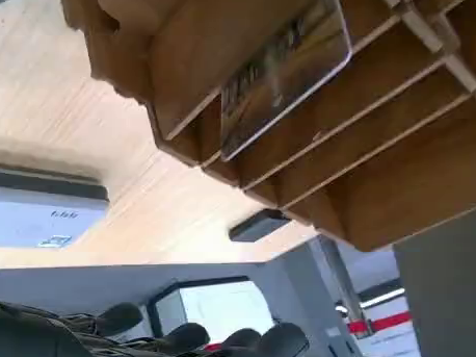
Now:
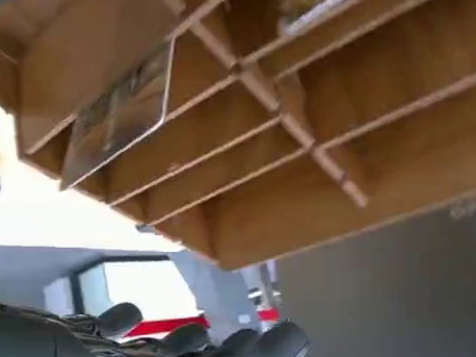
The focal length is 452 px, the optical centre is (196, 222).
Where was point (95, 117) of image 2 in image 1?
[247, 83]
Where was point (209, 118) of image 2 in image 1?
[353, 78]
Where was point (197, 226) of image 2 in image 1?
[327, 209]
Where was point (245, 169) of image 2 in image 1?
[394, 129]
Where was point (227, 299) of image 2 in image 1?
[311, 312]
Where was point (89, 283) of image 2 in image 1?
[166, 310]
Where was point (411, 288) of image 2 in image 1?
out of view
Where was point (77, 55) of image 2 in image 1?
[214, 30]
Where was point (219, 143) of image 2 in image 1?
[371, 100]
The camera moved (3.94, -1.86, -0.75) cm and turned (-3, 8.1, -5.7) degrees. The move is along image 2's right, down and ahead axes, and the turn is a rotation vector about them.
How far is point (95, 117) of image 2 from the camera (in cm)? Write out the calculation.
In image 1: (247, 83)
Lens distortion: small
With the camera's turn undone = (247, 83) rotated by (3, -8.1, 5.7) degrees = (198, 61)
Shift in x = 198 - 95 = 103 px
Pixels from centre = 198 - 196 = 2 px
Depth = (focal length · move right - pixels from centre · move ahead) / shift = (452 · 3.94 - 2 · (-0.75)) / 103 = (1780.88 - (-1.5)) / 103 = 1782.38 / 103 = 17.3 cm
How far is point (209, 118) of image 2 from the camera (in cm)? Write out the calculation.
In image 1: (353, 78)
Lens distortion: small
With the camera's turn undone = (353, 78) rotated by (3, -8.1, 5.7) degrees = (301, 71)
Shift in x = 301 - 209 = 92 px
Pixels from centre = 301 - 196 = 105 px
Depth = (focal length · move right - pixels from centre · move ahead) / shift = (452 · 3.94 - 105 · (-0.75)) / 92 = (1780.88 - (-78.75)) / 92 = 1859.63 / 92 = 20.2 cm
